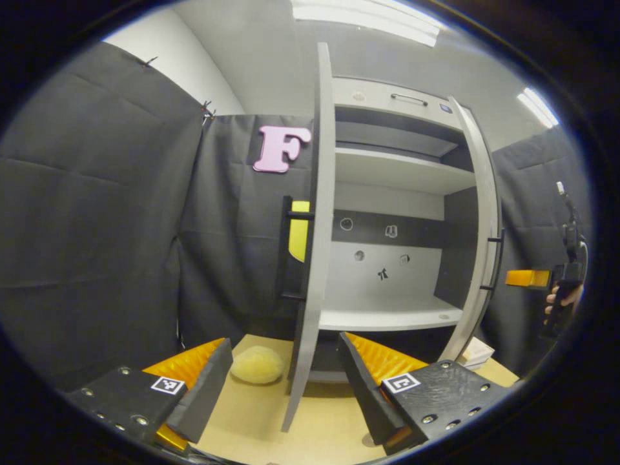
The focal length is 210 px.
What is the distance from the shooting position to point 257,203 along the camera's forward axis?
0.937 meters

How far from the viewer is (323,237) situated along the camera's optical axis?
0.183 metres

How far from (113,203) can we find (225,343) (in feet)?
2.530

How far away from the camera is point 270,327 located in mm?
890

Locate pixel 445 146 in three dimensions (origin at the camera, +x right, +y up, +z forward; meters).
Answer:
(0.529, 0.363, 0.595)

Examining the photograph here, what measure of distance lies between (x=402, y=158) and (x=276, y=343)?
0.984m

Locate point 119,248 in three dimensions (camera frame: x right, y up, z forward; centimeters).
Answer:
(-69.3, -6.3, 51.8)

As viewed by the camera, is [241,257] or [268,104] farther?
[268,104]

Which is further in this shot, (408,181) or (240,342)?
(240,342)

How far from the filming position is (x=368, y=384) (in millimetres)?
76

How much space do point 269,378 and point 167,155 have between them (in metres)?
1.159

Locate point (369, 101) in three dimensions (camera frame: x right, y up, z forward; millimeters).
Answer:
(188, 427, 465)

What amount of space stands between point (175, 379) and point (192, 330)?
103.6cm

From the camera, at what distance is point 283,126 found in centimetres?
101.4

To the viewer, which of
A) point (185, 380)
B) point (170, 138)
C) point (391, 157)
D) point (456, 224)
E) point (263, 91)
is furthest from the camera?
point (263, 91)

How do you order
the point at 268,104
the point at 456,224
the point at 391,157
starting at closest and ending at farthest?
the point at 391,157 → the point at 456,224 → the point at 268,104

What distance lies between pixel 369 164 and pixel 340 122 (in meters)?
0.201

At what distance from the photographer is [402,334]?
2.135 ft

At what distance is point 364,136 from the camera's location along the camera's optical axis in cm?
66.1

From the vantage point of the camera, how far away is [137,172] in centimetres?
58.4

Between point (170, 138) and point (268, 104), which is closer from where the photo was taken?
point (170, 138)

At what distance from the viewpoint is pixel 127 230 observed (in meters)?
0.557

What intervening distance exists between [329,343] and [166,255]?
79.4cm
